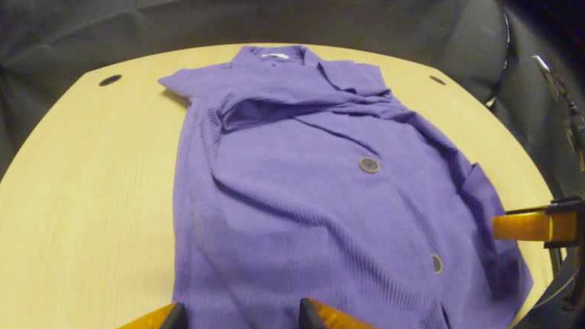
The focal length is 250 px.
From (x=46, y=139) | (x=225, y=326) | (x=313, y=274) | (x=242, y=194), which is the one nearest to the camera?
(x=225, y=326)

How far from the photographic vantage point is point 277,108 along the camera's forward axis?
0.30m

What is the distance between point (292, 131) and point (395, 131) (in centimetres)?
15.7

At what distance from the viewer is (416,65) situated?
694mm

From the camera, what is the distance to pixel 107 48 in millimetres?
471

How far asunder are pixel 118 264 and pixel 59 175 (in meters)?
0.19

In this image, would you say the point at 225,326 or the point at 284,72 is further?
the point at 284,72

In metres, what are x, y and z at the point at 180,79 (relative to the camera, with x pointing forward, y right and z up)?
(0.345, -0.170, 0.167)

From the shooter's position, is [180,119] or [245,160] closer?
[245,160]

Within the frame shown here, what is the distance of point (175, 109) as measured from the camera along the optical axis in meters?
0.33

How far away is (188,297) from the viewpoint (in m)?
0.14

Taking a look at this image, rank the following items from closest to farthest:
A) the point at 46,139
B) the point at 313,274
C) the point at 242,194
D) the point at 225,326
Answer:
1. the point at 225,326
2. the point at 313,274
3. the point at 242,194
4. the point at 46,139

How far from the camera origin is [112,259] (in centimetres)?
15.2

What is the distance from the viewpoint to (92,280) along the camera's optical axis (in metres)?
0.13

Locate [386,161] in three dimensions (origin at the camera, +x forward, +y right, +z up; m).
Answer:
(0.278, 0.113, 0.009)

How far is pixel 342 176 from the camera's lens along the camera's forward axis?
0.25 metres

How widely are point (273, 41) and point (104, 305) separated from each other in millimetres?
725

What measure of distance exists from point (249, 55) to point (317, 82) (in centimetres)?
17.4

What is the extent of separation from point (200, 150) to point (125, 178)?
0.308 feet

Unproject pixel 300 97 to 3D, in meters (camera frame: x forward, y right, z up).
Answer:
(0.300, 0.013, 0.097)

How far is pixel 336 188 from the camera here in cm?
23.6

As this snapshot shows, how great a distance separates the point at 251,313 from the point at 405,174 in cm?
23.2

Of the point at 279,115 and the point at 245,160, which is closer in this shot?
the point at 245,160
